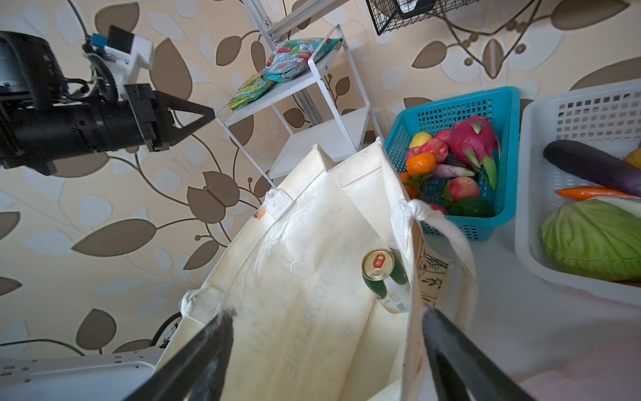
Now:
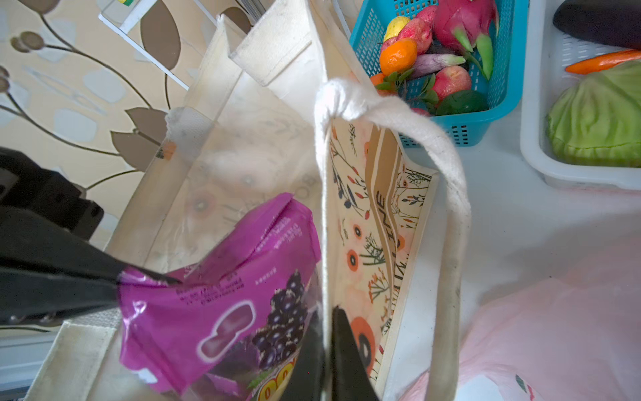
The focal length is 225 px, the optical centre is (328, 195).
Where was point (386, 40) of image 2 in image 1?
[411, 148]
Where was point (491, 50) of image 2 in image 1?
[495, 169]
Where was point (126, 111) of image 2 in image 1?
[203, 173]
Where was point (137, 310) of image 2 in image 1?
moved
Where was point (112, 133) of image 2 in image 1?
[189, 188]
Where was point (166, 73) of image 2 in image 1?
[239, 148]
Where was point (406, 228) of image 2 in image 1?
[425, 306]
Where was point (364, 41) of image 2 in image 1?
[394, 147]
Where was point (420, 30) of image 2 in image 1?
[439, 146]
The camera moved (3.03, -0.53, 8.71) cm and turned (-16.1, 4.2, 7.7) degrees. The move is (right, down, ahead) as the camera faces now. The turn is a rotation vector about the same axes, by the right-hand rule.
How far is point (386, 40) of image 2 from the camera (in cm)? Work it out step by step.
Match in image 1: (411, 148)
Lens distortion: small, but non-square pixels can throw off triangulation
Depth by eye ≈ 47.3 cm
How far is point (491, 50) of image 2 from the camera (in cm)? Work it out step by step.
Match in image 1: (495, 169)
Lens distortion: small, but non-square pixels can throw off triangulation
Depth by eye ≈ 34.1 cm
